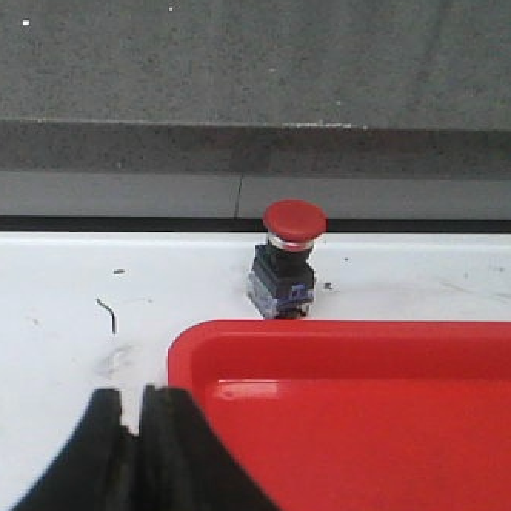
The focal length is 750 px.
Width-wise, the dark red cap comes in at 38 millimetres.
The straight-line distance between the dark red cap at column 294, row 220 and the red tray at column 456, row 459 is 162 millimetres.
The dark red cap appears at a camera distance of 461 millimetres.
